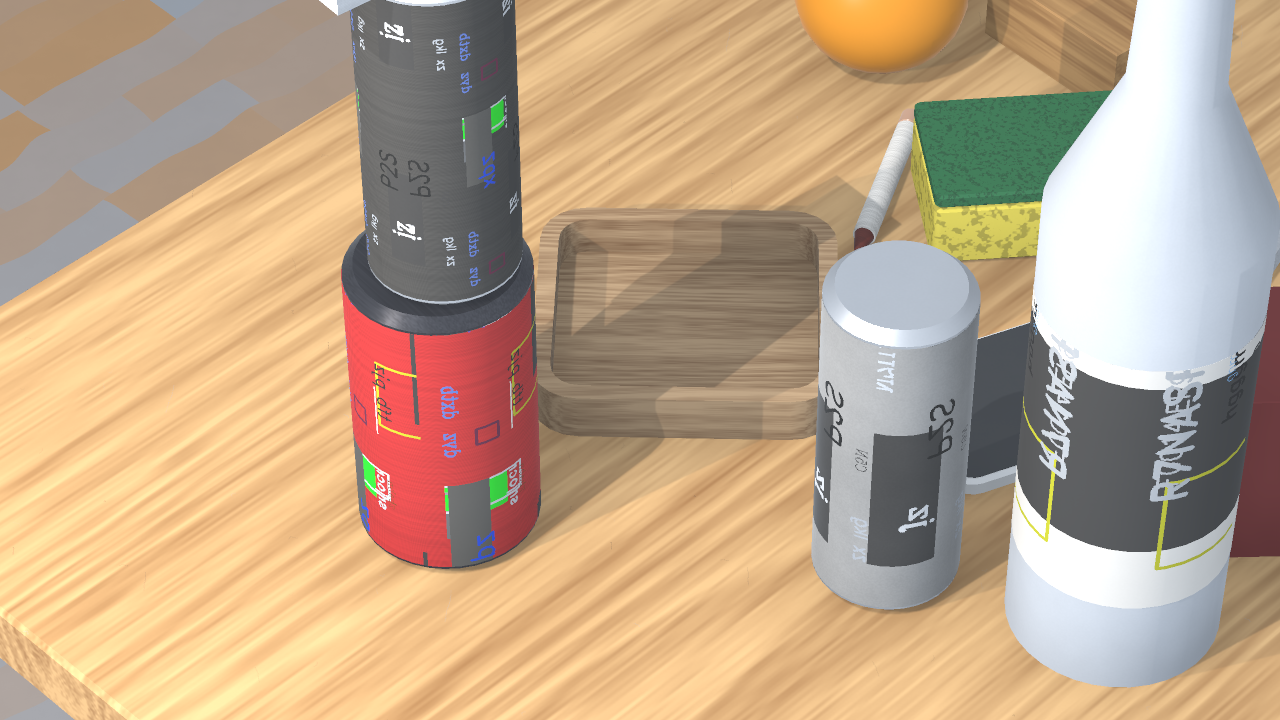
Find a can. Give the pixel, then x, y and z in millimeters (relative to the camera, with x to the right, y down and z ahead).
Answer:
[893, 422], at (85, 21, 1234)

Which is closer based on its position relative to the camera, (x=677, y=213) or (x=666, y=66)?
(x=677, y=213)

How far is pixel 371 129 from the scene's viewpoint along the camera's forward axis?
119.4 cm

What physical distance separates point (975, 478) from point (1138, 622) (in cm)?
10.9

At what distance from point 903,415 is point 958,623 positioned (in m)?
0.102

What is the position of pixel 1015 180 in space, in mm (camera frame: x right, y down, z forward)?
(145, -69, 1420)

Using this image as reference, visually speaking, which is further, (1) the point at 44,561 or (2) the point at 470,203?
(1) the point at 44,561

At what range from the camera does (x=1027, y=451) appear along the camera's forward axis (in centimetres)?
123.6

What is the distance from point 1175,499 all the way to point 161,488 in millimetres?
377

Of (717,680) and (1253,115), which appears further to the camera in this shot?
(1253,115)

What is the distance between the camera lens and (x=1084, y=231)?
1155mm

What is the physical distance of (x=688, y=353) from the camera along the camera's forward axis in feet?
4.579

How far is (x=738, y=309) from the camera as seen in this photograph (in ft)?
4.639

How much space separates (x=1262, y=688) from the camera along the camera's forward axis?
1274mm

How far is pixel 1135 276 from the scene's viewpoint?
114.9cm

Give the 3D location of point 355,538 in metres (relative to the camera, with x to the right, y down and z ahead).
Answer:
(-0.103, 0.065, 1.329)

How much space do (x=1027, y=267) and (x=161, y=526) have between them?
35.4 cm

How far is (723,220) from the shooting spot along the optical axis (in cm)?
142.7
